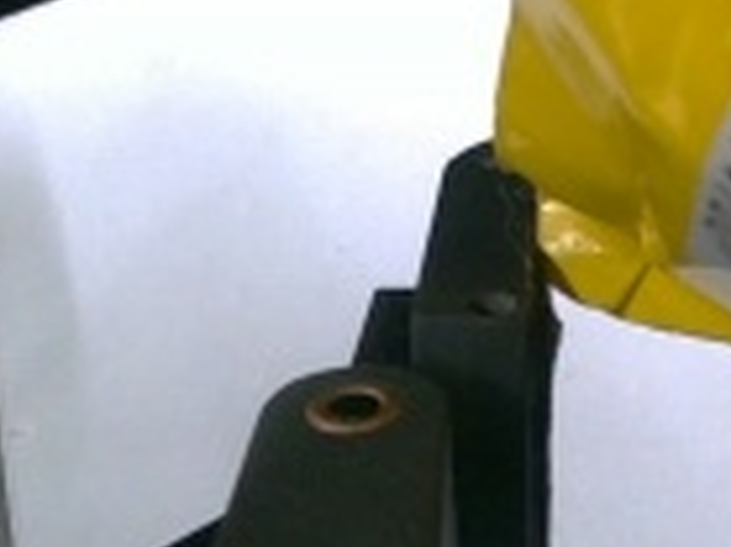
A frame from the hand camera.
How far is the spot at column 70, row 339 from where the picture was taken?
Along the camera's viewing axis, the spot at column 70, row 339 is 0.295m out.

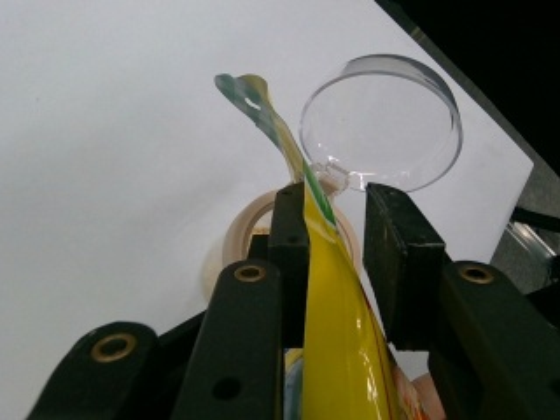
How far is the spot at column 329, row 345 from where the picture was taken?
Along the camera's viewing axis, the spot at column 329, row 345 is 0.076m out.

